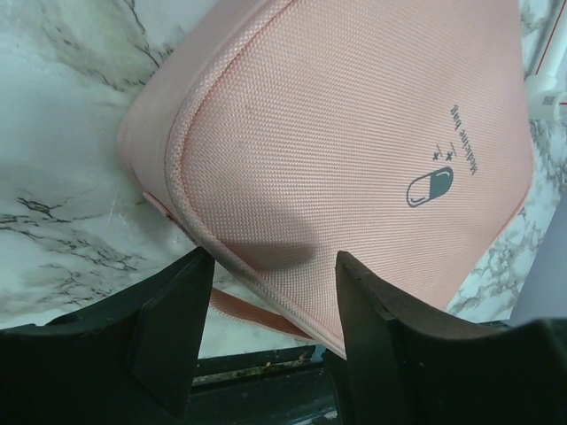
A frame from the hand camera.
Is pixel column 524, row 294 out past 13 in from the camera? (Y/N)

Y

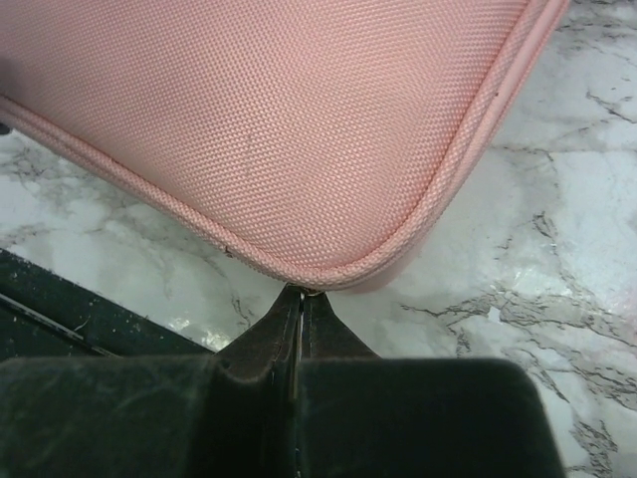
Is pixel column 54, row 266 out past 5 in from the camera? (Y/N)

Y

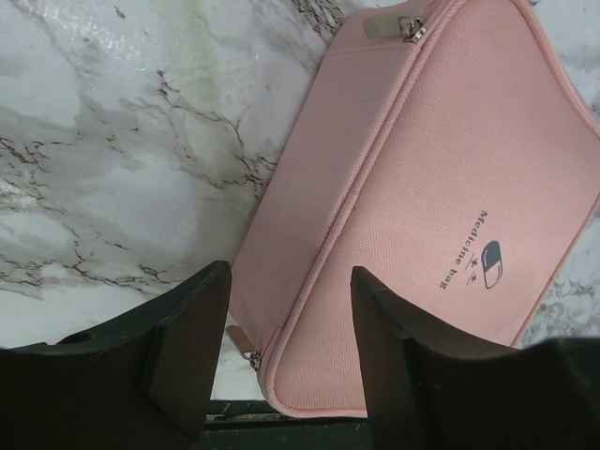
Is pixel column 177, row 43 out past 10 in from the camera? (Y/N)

N

